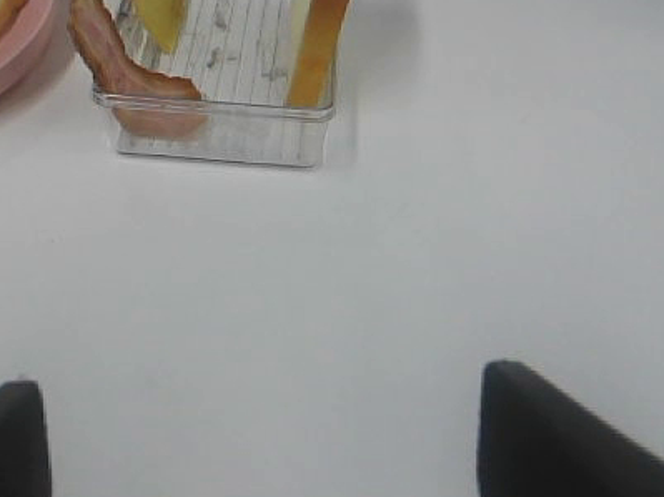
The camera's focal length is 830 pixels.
Prompt: What is the depth value of the point at column 57, row 467 in cm?
Response: 35.4

Prompt: Compute the norm of the vector from the point at column 579, row 258 to the point at column 613, row 213. Report lengths in cm.
Response: 3.9

Prompt: Guess how far the point at column 554, row 286 is from the lens. Report lengths in cm.
Response: 43.3

Prompt: Report the depth value at the point at column 579, row 258. Report lengths in cm.
Response: 44.6

